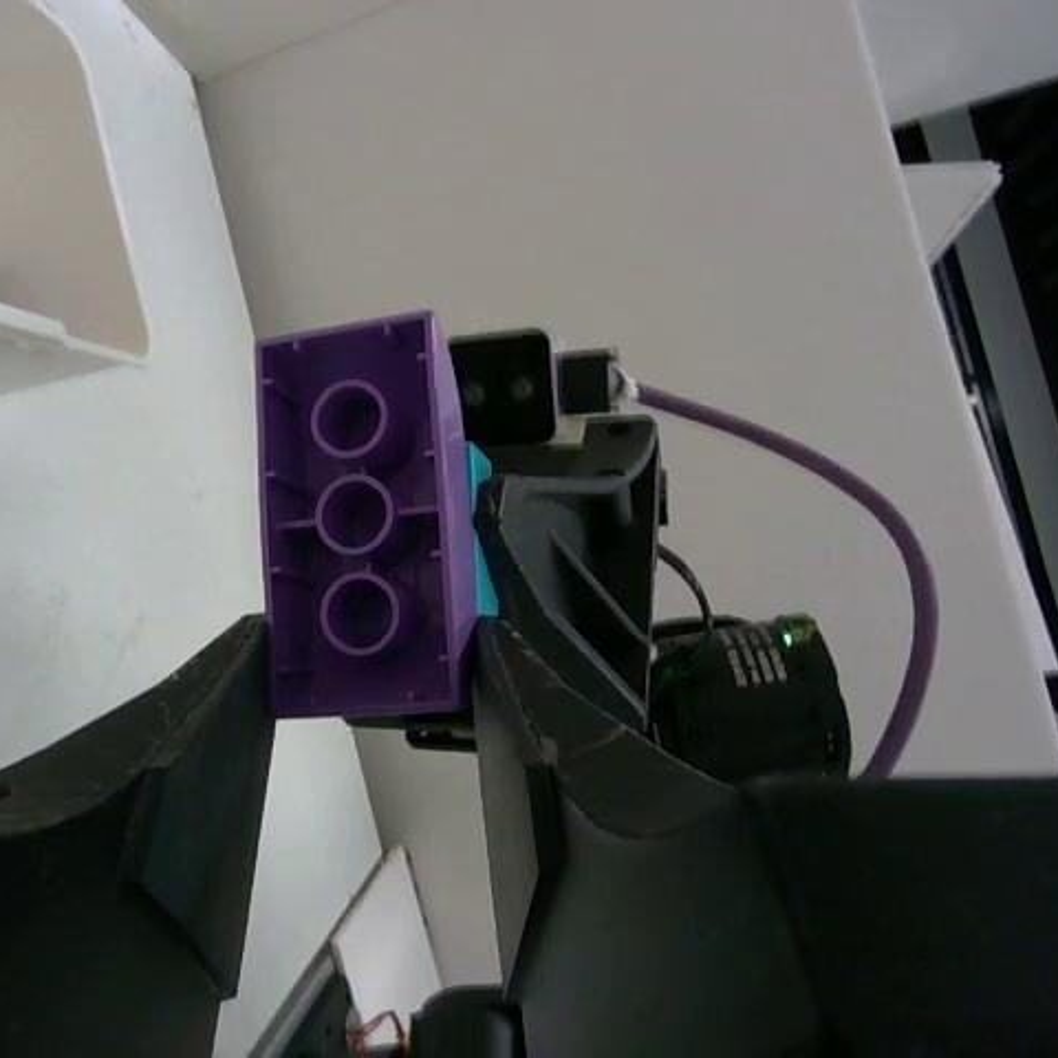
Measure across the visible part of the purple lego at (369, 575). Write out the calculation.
Actual span ≈ 6.3 cm
Endpoints: (357, 326), (377, 715)
Apparent span = sqrt((377 - 357)^2 + (715 - 326)^2) = 390 px
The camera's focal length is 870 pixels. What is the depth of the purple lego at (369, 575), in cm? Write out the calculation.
Depth = focal length * actual span / apparent span = 870 * 6.3 / 390 = 14.1 cm
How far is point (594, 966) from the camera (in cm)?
6.3
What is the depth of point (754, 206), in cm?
69.4
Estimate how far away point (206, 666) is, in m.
0.117
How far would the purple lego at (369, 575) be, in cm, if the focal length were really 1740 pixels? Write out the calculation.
Depth = focal length * actual span / apparent span = 1740 * 6.3 / 390 = 28.1 cm
